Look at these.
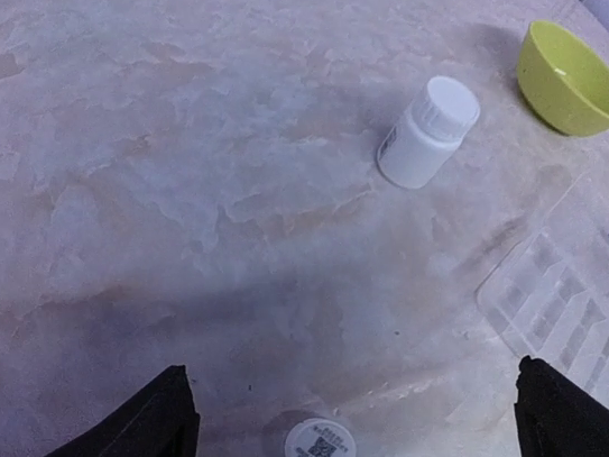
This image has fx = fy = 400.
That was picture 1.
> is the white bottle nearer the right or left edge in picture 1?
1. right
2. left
1. right
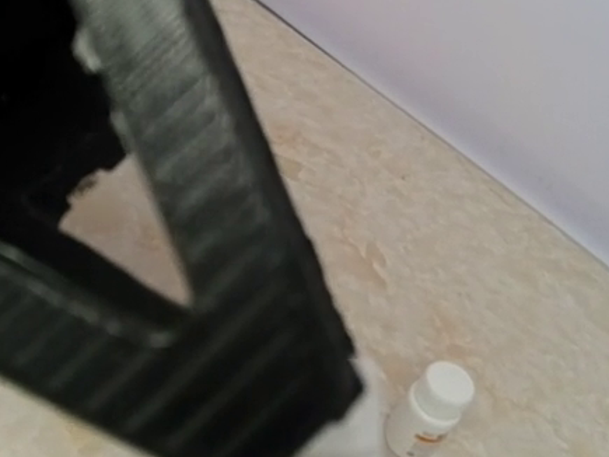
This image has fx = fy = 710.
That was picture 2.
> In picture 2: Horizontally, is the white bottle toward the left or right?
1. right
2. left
1. right
